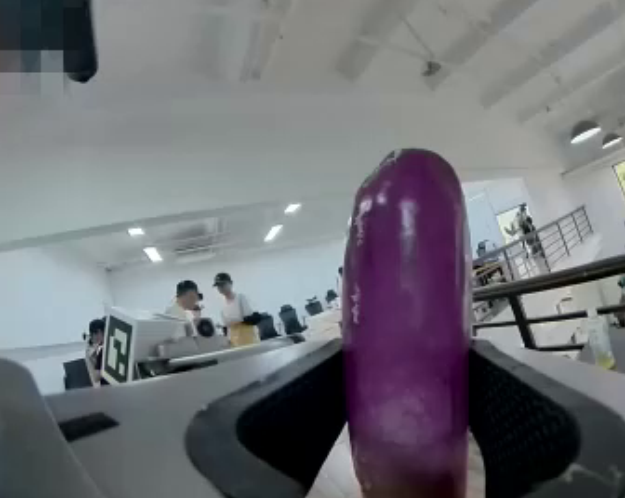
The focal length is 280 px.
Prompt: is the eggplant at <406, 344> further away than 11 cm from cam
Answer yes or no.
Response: no

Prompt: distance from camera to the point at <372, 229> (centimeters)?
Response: 9 cm

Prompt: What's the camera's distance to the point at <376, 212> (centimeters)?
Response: 9 cm

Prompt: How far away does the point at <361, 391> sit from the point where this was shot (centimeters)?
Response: 9 cm

